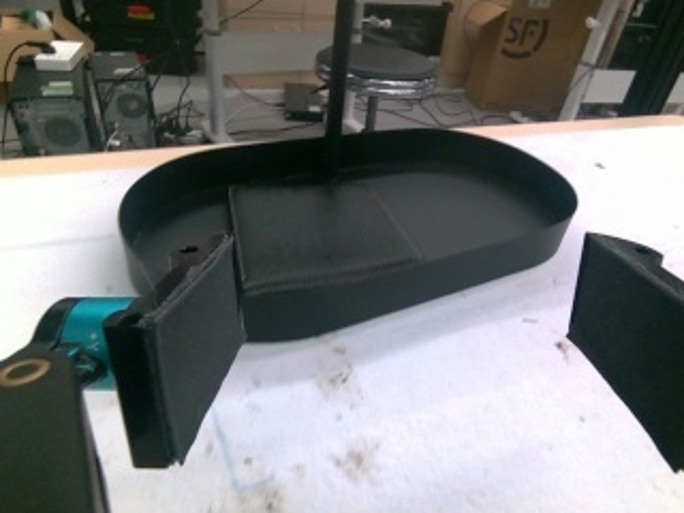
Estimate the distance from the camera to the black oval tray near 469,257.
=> 0.248 m
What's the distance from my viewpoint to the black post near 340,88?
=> 0.312 m
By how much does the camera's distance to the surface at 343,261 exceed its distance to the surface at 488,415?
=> 0.058 m
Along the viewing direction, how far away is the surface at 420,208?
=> 0.332 m
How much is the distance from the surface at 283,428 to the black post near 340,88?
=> 0.222 m
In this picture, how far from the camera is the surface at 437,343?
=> 0.230 m
